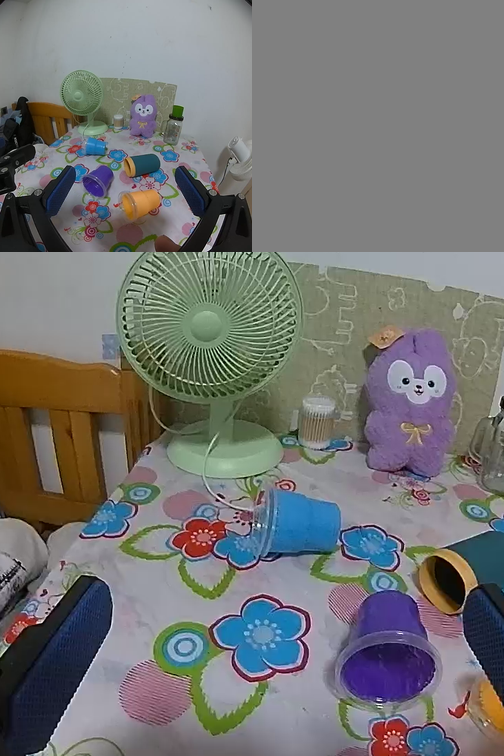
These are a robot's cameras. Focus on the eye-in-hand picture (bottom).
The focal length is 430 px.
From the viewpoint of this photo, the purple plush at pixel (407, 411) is 59.7 cm away.
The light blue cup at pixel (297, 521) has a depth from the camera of 41.2 cm.
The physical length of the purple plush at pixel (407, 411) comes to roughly 22.3 cm.
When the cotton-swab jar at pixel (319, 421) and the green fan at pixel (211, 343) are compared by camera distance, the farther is the cotton-swab jar.
